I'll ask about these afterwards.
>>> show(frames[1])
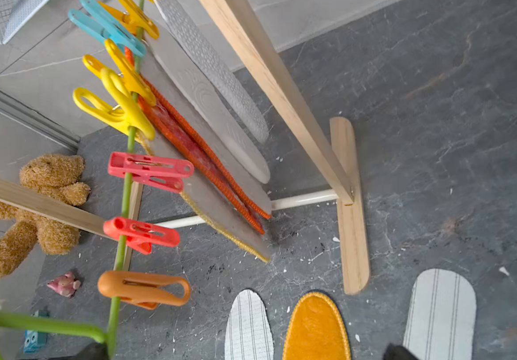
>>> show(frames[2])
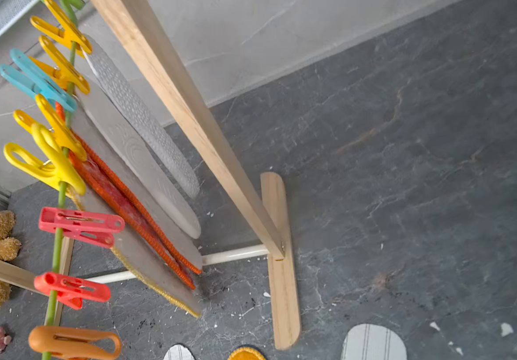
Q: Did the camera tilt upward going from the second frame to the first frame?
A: no
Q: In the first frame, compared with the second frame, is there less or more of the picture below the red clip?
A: more
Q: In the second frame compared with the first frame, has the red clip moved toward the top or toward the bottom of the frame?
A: toward the bottom
